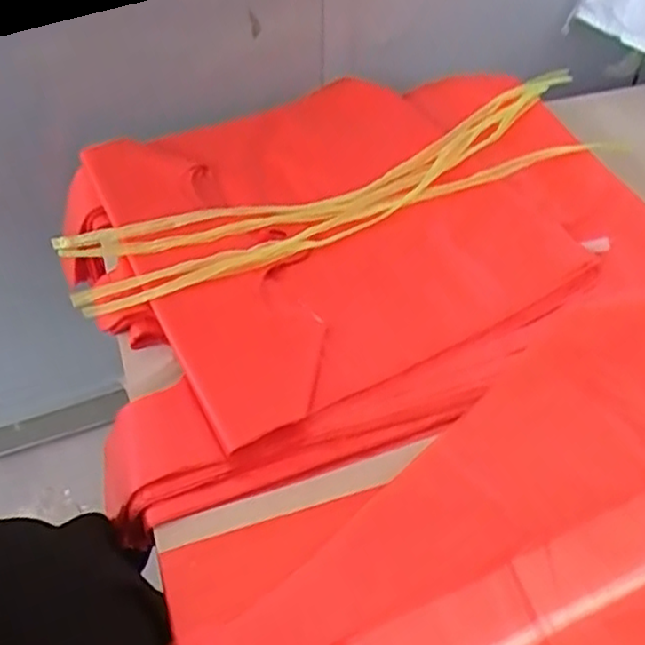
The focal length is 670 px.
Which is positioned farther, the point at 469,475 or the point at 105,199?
the point at 105,199

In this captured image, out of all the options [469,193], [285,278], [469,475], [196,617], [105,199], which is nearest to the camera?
[196,617]

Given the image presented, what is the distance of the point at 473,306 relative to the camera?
53.2cm

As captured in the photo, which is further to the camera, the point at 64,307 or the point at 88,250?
the point at 64,307

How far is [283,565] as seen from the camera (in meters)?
0.402

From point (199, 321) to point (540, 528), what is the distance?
0.277m

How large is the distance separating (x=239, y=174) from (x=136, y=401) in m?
0.263

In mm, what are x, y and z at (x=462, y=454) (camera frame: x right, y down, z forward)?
(94, 89, 454)

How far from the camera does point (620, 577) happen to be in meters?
0.397

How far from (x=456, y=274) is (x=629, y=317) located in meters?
0.135

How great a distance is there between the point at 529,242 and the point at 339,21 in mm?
324

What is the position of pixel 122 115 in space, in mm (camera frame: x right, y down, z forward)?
(-173, -179, 580)

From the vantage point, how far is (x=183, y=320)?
1.672 ft

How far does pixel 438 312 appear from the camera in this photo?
53.0 centimetres

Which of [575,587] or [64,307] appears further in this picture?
[64,307]

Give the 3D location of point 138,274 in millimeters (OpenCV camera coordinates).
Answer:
(-146, -38, 533)

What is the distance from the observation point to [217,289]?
52.3 centimetres

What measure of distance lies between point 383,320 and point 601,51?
49.5 centimetres

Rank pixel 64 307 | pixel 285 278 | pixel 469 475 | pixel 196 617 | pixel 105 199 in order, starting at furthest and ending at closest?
pixel 64 307 > pixel 105 199 > pixel 285 278 > pixel 469 475 > pixel 196 617

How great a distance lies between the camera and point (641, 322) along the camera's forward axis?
507mm

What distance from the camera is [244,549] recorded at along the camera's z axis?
0.414 m

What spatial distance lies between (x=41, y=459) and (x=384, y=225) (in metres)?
0.619

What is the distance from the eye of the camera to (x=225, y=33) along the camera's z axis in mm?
626
